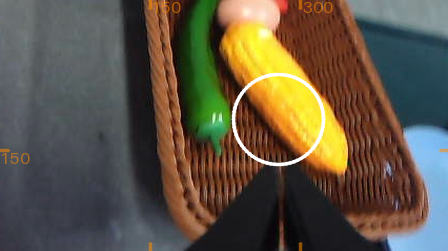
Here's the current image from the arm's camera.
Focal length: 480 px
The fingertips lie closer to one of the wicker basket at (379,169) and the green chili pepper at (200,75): the green chili pepper.
